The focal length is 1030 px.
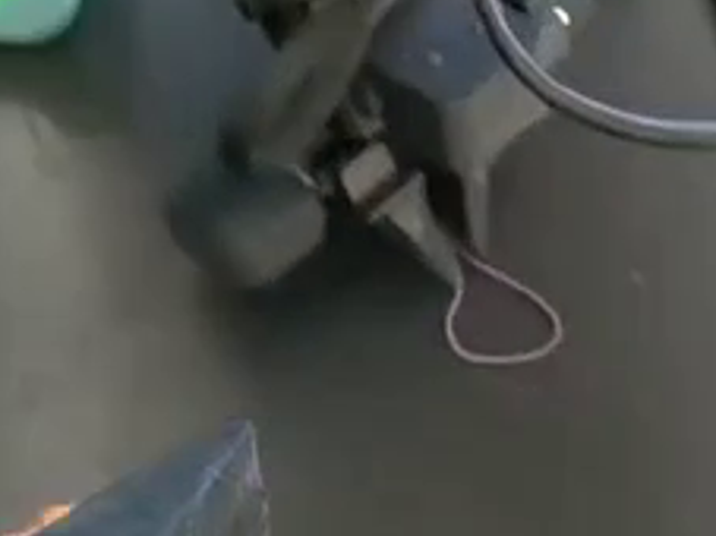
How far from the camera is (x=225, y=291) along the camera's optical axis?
0.449 metres

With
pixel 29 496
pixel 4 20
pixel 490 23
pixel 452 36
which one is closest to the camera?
pixel 490 23

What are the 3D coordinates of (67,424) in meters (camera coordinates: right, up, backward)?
(-0.118, -0.064, -0.425)

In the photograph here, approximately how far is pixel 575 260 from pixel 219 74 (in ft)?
0.617

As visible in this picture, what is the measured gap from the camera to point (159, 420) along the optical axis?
42.8 centimetres

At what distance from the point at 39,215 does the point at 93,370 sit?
0.246 feet

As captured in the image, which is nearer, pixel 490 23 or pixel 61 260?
pixel 490 23

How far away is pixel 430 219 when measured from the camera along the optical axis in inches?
17.29

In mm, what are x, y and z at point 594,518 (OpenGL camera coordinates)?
(101, -106, -425)

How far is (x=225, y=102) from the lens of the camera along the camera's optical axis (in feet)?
1.584

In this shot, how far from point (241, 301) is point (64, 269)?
77 millimetres

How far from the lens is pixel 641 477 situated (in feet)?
1.418

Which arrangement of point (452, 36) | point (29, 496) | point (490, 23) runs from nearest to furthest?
point (490, 23) < point (452, 36) < point (29, 496)

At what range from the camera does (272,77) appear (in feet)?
1.227

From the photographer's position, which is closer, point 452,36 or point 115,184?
point 452,36

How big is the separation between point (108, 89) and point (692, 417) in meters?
0.304

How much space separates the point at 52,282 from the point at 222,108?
111 millimetres

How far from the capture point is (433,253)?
1.462 feet

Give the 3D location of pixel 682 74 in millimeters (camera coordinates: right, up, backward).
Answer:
(164, 97, -507)

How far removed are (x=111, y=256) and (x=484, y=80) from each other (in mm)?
190

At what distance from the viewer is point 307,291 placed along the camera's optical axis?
0.452 metres

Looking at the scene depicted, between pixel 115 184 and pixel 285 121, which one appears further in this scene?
pixel 115 184

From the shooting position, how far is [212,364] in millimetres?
438
